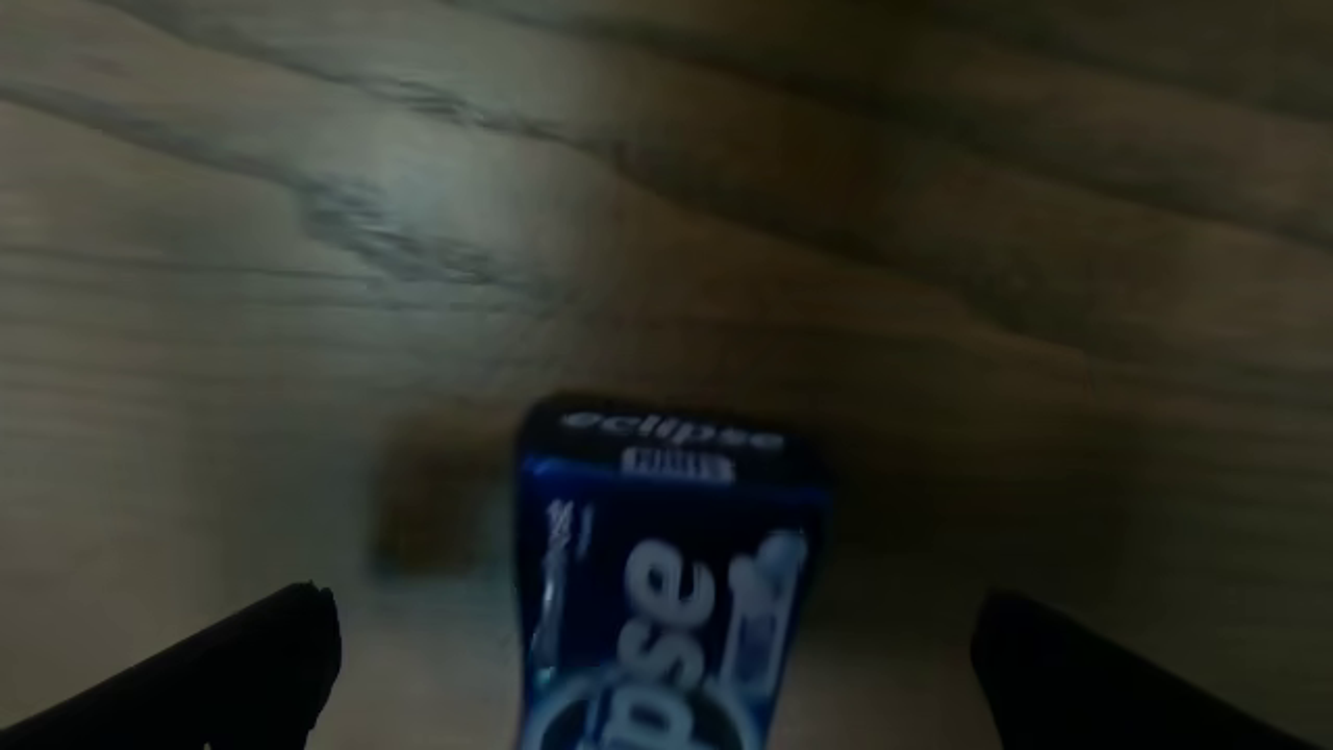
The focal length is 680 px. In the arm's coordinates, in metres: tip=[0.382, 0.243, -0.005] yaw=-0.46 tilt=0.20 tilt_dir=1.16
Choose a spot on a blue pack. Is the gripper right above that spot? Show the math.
Blue pack: pixel (667, 594)
Going straight down, the gripper lands at: (665, 590)
Offset right in the picture ≈ 0.001 m
Offset up in the picture ≈ 0.009 m
Picture right, in the arm's axes = (cos(yaw), sin(yaw)) = (cos(-0.46), sin(-0.46)) = (0.896, -0.444)
Picture up, in the arm's axes = (-sin(yaw), cos(yaw)) = (0.444, 0.896)
Move = offset right × picture right + offset up × picture up = 0.001 × (0.896, -0.444) + 0.009 × (0.444, 0.896) = (0.005, 0.008) m
Goal = tip + move = (0.382, 0.243) + (0.005, 0.008) = (0.387, 0.251) m
Length of the move = √(0.005² + 0.008²) = 0.009 m
Lined up (within 0.02 m)? 0.009 < 0.02, so yes
